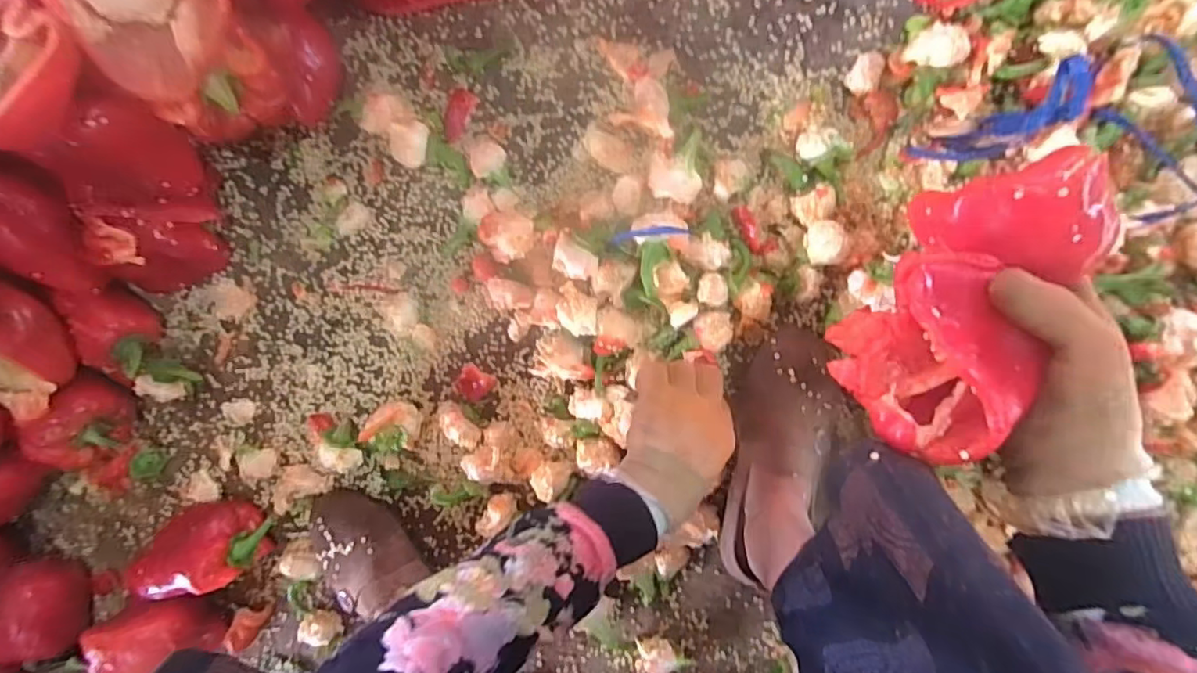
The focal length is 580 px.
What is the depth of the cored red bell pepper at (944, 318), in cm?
33.3
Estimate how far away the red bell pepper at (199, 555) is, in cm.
57.8
